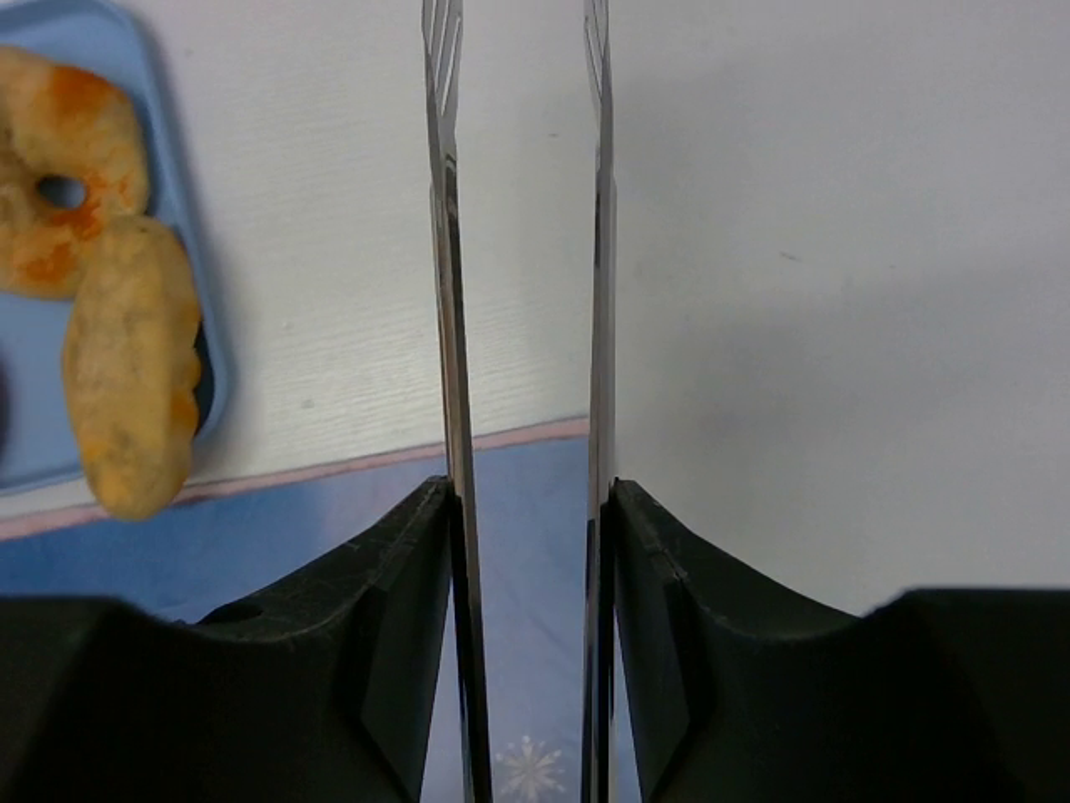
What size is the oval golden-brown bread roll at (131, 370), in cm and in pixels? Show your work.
Real span ~ 12.8 cm
Endpoints: (131, 218), (131, 519)
Span in pixels = 519 - 218 = 301 px
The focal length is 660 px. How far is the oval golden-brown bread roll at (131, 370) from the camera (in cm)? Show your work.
Distance from the camera = focal length * real span / span in pixels = 660 * 12.8 / 301 = 28.1 cm
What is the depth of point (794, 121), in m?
0.296
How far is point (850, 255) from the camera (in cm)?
29.6
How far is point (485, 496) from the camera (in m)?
0.306
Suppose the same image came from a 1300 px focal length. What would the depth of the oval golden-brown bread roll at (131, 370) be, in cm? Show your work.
Distance from the camera = focal length * real span / span in pixels = 1300 * 12.8 / 301 = 55.3 cm
